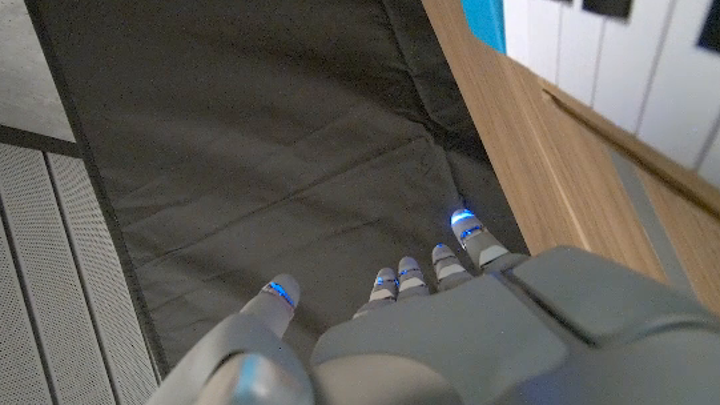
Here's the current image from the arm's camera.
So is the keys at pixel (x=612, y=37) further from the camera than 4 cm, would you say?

yes

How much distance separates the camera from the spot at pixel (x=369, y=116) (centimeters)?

It's 58.5 cm away.

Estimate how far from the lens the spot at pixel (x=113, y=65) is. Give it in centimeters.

The depth is 69.9 cm.

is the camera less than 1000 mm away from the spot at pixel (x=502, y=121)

yes

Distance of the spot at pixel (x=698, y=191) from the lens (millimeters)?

That's 112 mm.

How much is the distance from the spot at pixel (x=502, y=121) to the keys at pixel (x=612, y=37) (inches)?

It comes to 13.8 in.

